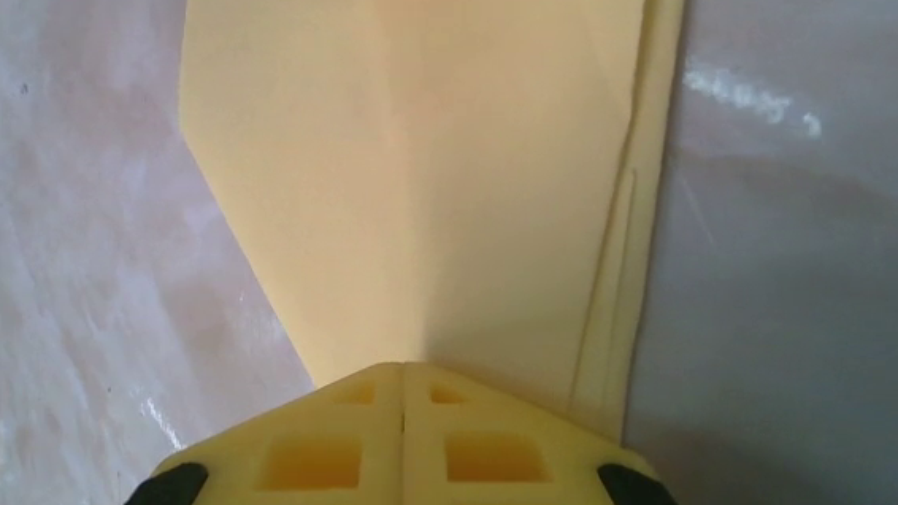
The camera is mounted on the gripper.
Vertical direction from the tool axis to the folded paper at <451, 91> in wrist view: up
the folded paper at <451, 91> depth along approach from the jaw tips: 1.5 cm
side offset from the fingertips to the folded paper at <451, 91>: right by 0.6 cm
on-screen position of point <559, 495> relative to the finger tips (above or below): below
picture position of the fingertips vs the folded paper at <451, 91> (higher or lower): lower
